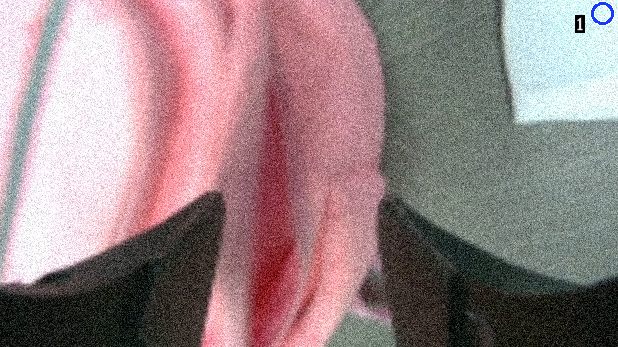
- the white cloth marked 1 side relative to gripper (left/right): right
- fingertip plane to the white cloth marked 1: 75 mm
